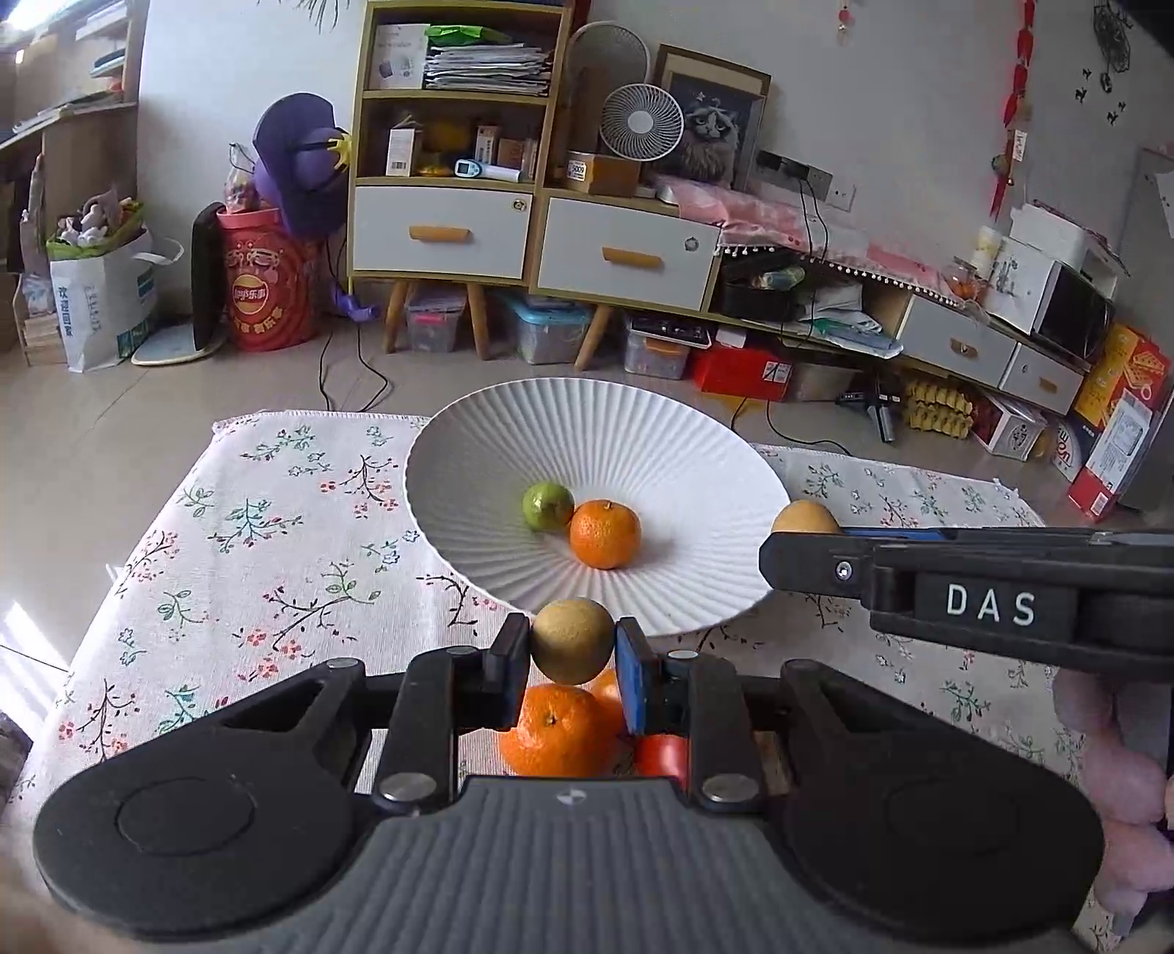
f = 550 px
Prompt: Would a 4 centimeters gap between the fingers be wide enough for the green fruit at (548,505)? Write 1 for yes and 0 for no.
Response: 1

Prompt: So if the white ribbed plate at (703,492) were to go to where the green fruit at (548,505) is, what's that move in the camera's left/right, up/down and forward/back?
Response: Left by 9.0 centimeters / down by 0.8 centimeters / back by 4.5 centimeters

